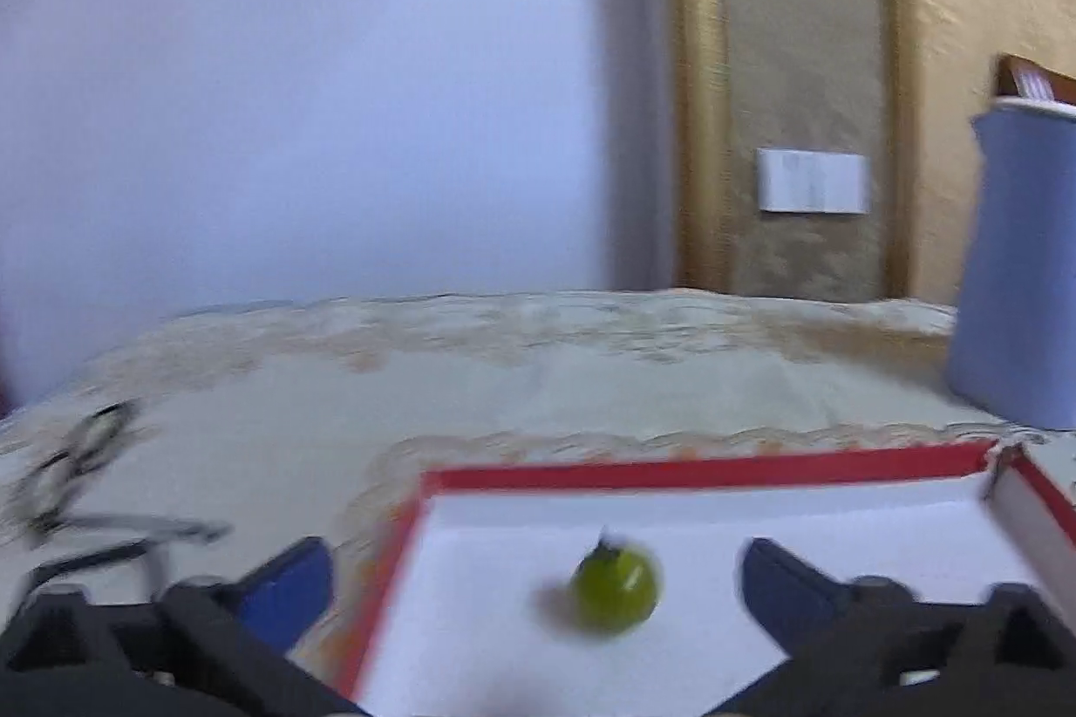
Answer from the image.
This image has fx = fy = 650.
Operator: Is the pixel column number of the blue kettle lower than that of the image's centre column?
Robot: no
Operator: Assuming the lens faces south, is the green tomato at x=616, y=580 west or east of the blue kettle?
Robot: east
Operator: Which would a lidar pulse from the camera bounce back from sooner: the green tomato at x=616, y=580 or the blue kettle?
Robot: the green tomato
Operator: If two balls were rolled at equal speed straight from the camera, one to the green tomato at x=616, y=580 and one to the blue kettle, which object would be hit later, the blue kettle or the green tomato at x=616, y=580?
Robot: the blue kettle
